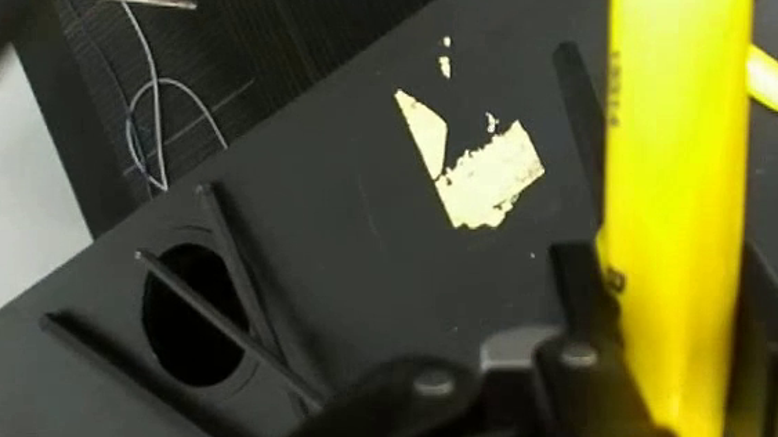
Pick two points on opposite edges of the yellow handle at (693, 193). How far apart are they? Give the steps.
Real size ≈ 2.0 cm
Opposite edges: (605, 190), (743, 196)
Size in pixels = √((743 - 605)² + (196 - 190)²) = 138 px
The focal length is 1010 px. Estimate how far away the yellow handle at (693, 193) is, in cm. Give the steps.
Depth = focal length × real size / size in pixels = 1010 × 2.0 / 138 = 14.6 cm
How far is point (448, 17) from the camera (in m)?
0.43
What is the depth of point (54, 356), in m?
0.56
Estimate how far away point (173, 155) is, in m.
1.49
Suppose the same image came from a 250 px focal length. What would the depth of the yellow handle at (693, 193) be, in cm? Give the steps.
Depth = focal length × real size / size in pixels = 250 × 2.0 / 138 = 3.6 cm
